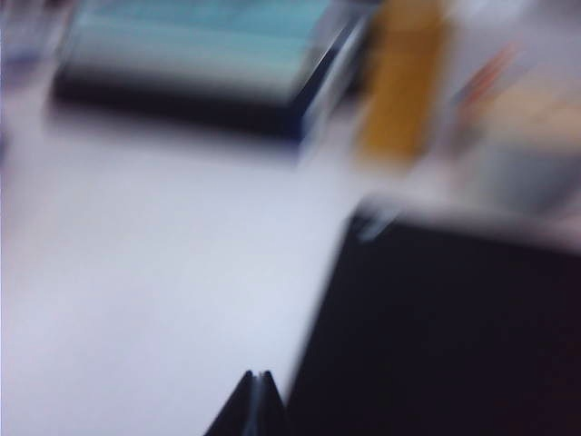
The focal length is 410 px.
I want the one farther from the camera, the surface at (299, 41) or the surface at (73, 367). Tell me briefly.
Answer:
The surface at (299, 41), by depth.
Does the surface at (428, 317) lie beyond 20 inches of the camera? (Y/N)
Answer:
N
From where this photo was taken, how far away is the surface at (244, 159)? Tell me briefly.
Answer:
15.5 inches, roughly.
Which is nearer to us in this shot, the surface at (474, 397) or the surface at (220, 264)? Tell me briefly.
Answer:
The surface at (474, 397) is closer.
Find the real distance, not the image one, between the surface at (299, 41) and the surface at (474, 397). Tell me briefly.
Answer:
Roughly 12.6 inches.
